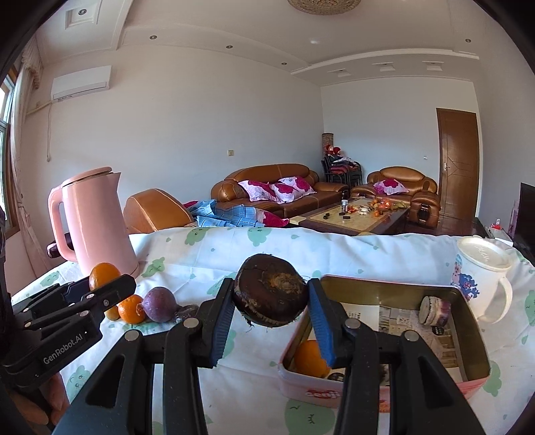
Is the small dark round fruit seen at (270, 290)'s width under 0.06 metres? Answer yes or no.
Yes.
From where the camera stands, is the purple fruit seen at (159, 303) or the small dark round fruit seen at (270, 290) closer?
The small dark round fruit.
